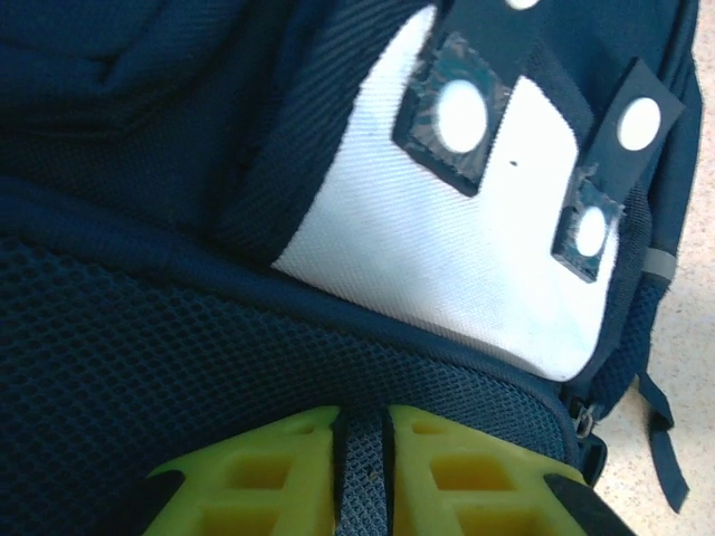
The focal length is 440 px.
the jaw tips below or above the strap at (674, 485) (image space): Above.
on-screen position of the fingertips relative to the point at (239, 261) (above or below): Below.
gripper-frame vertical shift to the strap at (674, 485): Down by 8.7 inches.
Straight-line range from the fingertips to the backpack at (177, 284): 1.9 inches.
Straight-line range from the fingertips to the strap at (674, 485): 14.2 inches.
